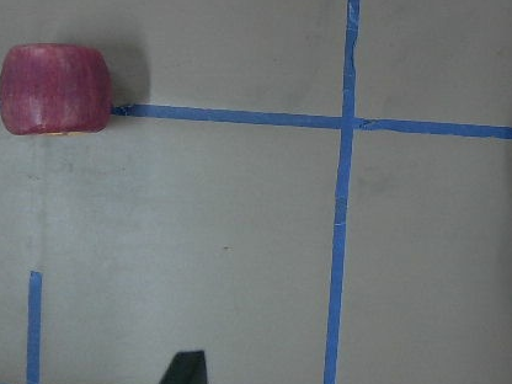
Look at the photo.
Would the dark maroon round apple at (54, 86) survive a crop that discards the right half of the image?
yes
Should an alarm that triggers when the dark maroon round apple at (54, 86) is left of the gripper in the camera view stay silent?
no
